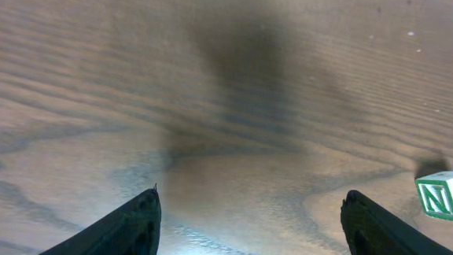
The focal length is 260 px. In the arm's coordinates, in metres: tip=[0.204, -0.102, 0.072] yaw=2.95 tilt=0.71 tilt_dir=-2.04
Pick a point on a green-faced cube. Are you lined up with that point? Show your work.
Green-faced cube: at (450, 189)
Going straight down, the gripper lands at: (222, 189)
Error right in the picture ≈ 0.158 m
Error up in the picture ≈ 0.001 m
Picture right, in the arm's axes = (cos(yaw), sin(yaw)) = (cos(2.95), sin(2.95)) = (-0.982, 0.190)
Picture up, in the arm's axes = (-sin(yaw), cos(yaw)) = (-0.190, -0.982)
Move = error right × picture right + error up × picture up = 0.158 × (-0.982, 0.190) + 0.001 × (-0.190, -0.982) = (-0.155, 0.029) m
New position = tip + move = (0.204, -0.102) + (-0.155, 0.029) = (0.049, -0.073) m
Length of the move = √((-0.155)² + 0.029²) = 0.158 m
Lined up (within 0.02 m)? 0.158 ≥ 0.02, so no
